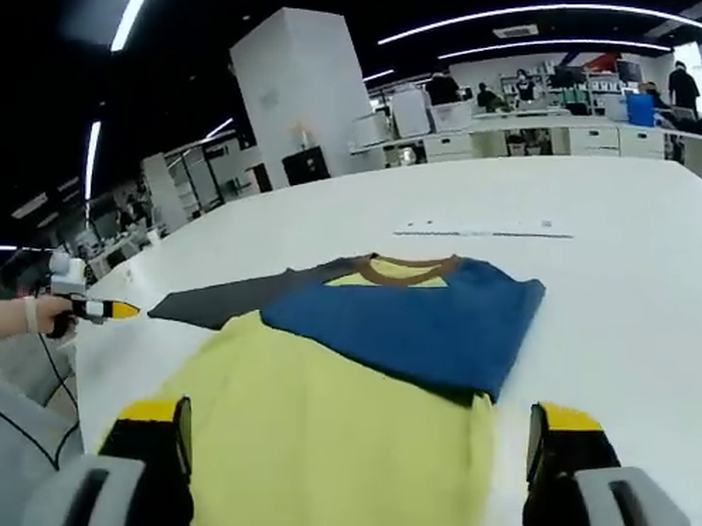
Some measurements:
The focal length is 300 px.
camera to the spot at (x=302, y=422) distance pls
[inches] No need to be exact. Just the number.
8
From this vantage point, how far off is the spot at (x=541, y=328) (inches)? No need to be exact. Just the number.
9
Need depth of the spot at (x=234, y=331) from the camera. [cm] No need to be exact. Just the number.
35
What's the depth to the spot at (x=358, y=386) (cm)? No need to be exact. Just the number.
22
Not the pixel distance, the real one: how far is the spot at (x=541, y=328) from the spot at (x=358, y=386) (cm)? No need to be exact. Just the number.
16
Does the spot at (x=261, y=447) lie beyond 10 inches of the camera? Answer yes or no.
No
